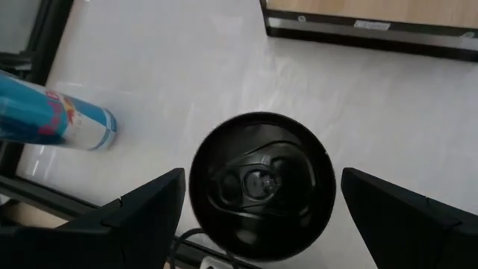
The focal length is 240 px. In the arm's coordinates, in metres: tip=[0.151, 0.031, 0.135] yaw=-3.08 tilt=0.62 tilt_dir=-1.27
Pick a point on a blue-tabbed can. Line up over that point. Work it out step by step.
Blue-tabbed can: at (47, 118)
Going straight down, the gripper lands at: (275, 189)
Error right in the image ≈ -0.172 m
Error up in the image ≈ 0.054 m
Image right, in the arm's axes = (cos(yaw), sin(yaw)) = (cos(-3.08), sin(-3.08)) = (-0.998, -0.062)
Image up, in the arm's axes = (-sin(yaw), cos(yaw)) = (0.062, -0.998)
Move = error right × image right + error up × image up = -0.172 × (-0.998, -0.062) + 0.054 × (0.062, -0.998) = (0.175, -0.043) m
Goal = tip + move = (0.151, 0.031) + (0.175, -0.043) = (0.326, -0.012) m
Length of the move = √(0.175² + (-0.043)²) = 0.180 m
Lined up to begin with (within 0.02 m)? 0.180 ≥ 0.02, so no
